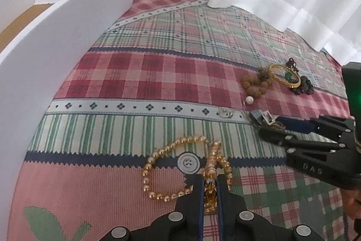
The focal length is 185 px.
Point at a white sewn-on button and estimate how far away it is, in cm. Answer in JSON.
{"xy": [188, 163], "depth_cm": 18.2}
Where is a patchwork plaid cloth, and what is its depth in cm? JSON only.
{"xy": [157, 75], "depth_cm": 22.1}
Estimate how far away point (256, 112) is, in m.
0.242
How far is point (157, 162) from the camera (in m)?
0.171
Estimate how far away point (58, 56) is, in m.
0.141
